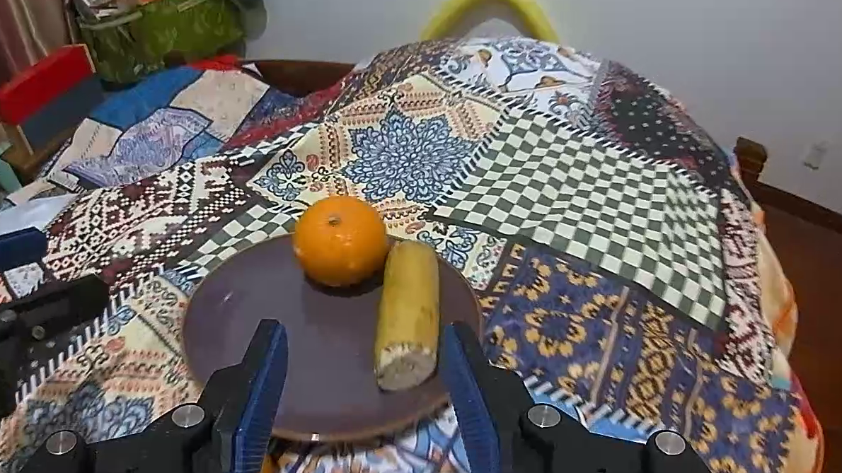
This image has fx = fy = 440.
For my lab report, what is the width of the orange?
1) 0.065 m 2) 0.172 m 3) 0.040 m 4) 0.105 m
Answer: 1
Please estimate how far the patchwork cloth at pixel x=586, y=182 lies from the orange at pixel x=339, y=240.
1) 0.137 m 2) 0.452 m 3) 0.249 m 4) 0.820 m
Answer: 3
